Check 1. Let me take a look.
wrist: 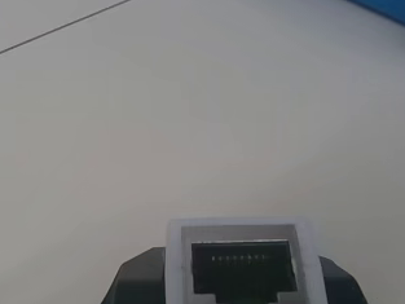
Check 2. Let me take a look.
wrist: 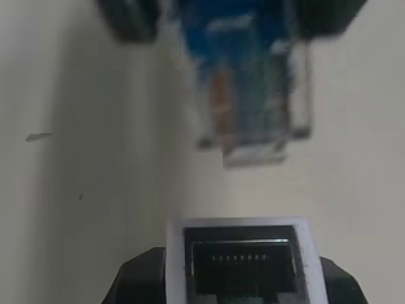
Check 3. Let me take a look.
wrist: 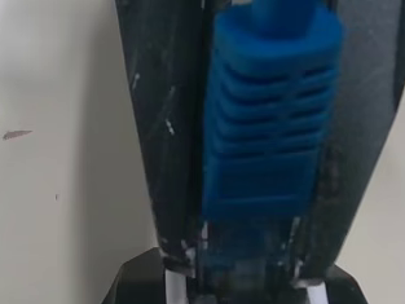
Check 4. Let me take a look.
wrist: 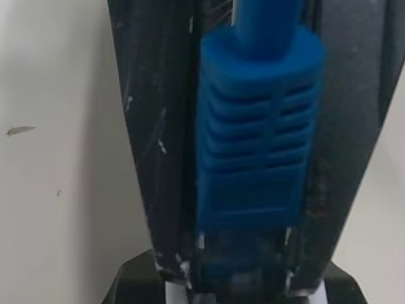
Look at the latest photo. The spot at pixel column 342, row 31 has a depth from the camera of 6.1 centimeters.
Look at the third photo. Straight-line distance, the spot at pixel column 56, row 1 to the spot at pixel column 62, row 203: 9.0 centimeters.
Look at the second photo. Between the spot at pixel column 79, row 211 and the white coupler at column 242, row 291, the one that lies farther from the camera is the spot at pixel column 79, row 211.
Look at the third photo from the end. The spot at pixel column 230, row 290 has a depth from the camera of 6.7 centimeters.
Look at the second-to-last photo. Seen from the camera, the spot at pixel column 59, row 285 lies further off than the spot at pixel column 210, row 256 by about 4.2 centimeters.
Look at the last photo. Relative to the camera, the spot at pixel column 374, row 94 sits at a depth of 6.0 centimeters.
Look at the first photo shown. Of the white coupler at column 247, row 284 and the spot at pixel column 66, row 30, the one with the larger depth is the spot at pixel column 66, row 30.
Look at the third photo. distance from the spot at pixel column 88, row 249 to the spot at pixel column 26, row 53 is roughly 7.6 centimeters
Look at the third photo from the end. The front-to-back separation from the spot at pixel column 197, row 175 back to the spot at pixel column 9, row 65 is 2.8 centimeters.
